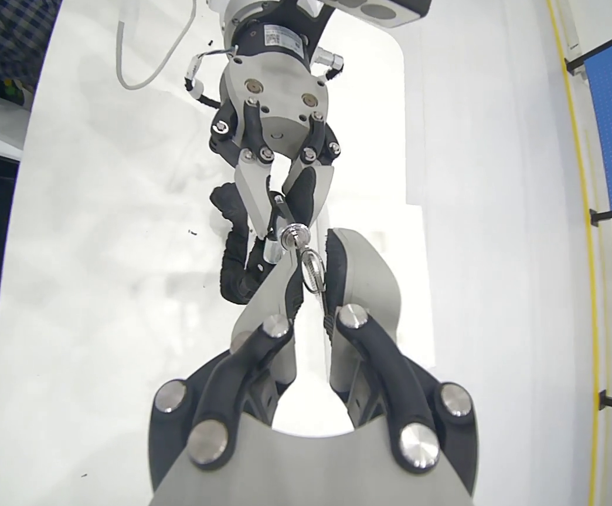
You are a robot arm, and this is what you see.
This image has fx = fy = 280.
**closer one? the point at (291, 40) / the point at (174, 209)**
The point at (291, 40).

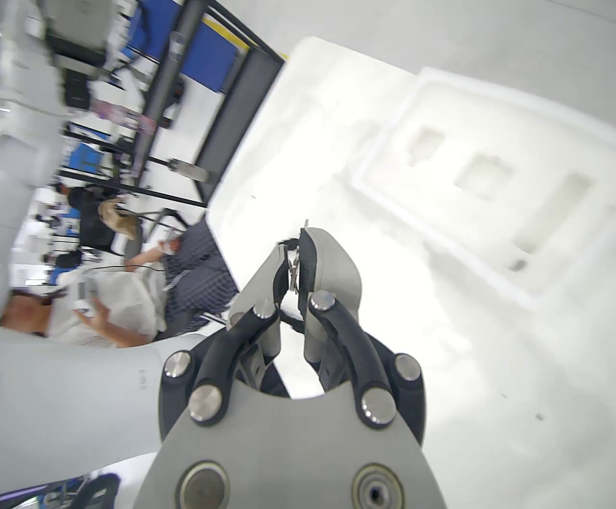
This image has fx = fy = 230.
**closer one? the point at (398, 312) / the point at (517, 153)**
The point at (517, 153).

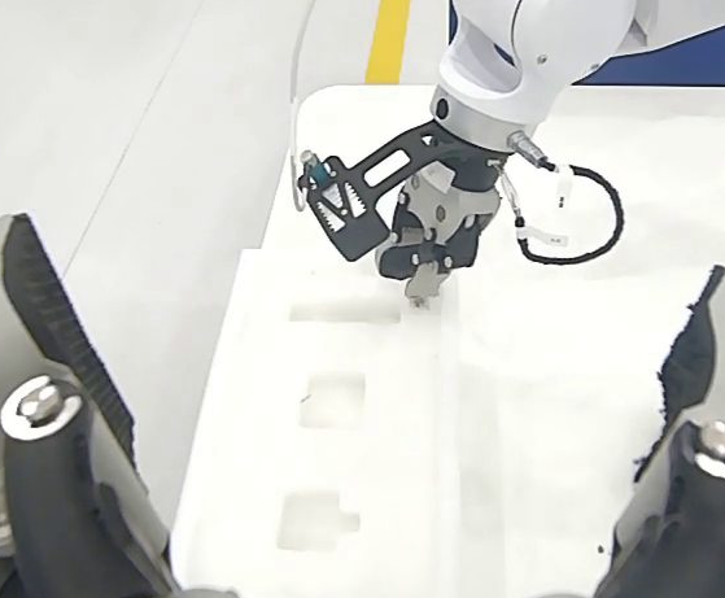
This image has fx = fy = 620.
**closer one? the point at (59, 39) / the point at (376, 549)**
The point at (376, 549).

